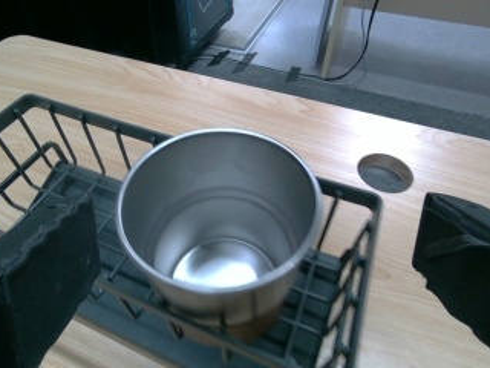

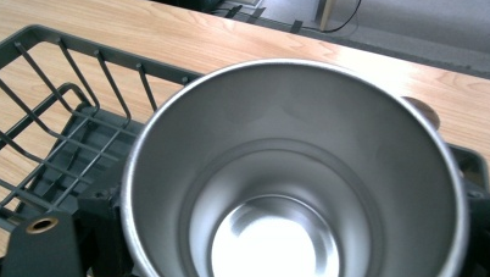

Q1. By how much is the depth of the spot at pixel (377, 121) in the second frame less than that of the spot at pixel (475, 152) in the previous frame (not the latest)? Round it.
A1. 27 cm

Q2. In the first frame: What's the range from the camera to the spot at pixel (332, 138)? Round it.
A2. 35 cm

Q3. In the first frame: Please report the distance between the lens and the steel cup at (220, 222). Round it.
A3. 19 cm

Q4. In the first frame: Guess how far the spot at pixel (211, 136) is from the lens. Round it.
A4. 16 cm

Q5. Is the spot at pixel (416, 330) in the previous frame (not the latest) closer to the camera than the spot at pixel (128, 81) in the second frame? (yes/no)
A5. yes

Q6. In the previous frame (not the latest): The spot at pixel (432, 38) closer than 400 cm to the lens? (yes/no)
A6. yes

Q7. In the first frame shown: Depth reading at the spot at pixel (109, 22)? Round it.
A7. 127 cm

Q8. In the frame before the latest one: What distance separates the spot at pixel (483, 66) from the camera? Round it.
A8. 172 cm

